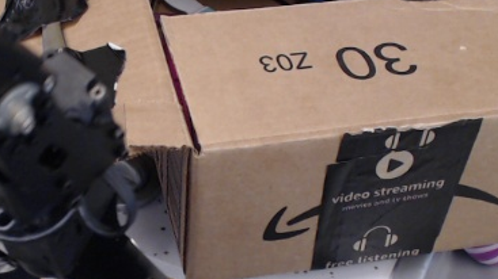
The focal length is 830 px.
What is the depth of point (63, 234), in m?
0.297
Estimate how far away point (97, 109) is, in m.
0.261
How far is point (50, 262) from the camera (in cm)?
30.7
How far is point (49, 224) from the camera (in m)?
0.276
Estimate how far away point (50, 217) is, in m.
0.277
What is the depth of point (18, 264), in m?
0.376
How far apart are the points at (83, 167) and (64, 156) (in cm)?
1.3
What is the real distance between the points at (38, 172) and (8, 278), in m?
0.141
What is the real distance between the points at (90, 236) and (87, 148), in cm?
7.5
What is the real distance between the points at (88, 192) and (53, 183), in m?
0.052
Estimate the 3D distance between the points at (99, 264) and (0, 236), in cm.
5.2
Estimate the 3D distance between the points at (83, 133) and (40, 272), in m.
0.089
